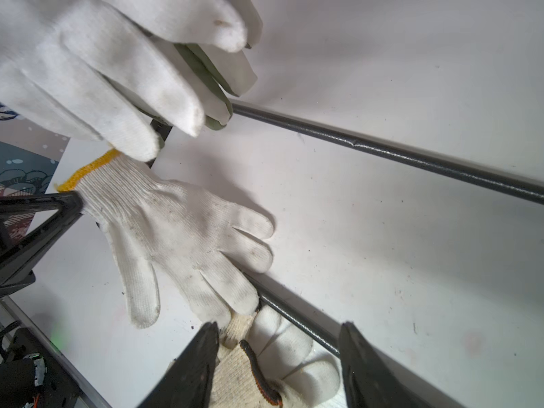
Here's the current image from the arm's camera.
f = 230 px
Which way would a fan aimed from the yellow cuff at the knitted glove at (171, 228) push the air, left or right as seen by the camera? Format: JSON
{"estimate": "right"}
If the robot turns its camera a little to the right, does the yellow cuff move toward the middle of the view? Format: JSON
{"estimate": "no"}
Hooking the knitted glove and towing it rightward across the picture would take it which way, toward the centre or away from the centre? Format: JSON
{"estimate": "toward the centre"}
